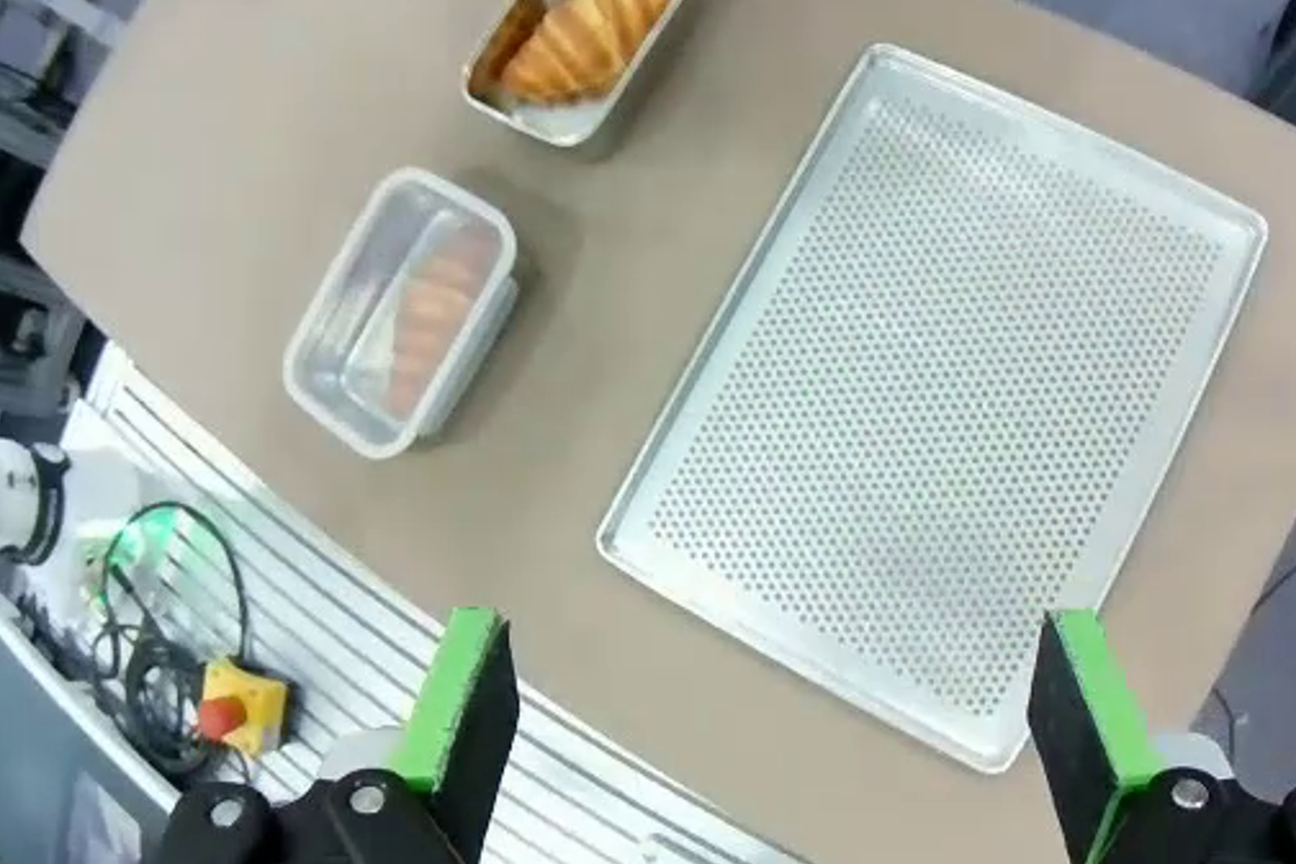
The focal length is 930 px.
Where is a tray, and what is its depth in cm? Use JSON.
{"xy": [929, 407], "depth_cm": 59.6}
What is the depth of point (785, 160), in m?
0.646
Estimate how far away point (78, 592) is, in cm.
76.9
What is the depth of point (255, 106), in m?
0.747
